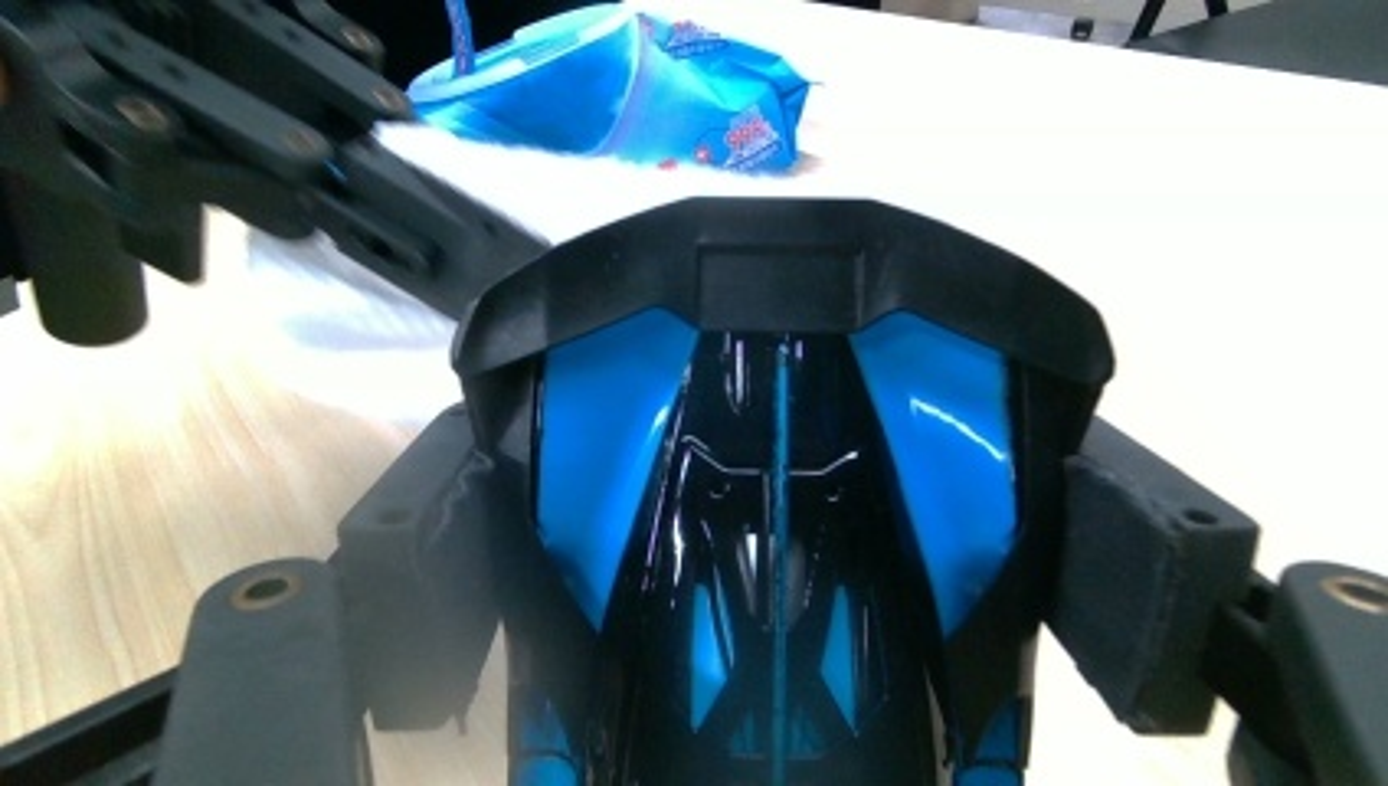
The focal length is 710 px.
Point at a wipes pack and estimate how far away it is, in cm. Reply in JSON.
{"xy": [620, 83], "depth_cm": 29.3}
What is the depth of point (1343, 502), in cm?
18.6
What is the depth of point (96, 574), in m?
0.245
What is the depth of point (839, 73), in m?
0.419
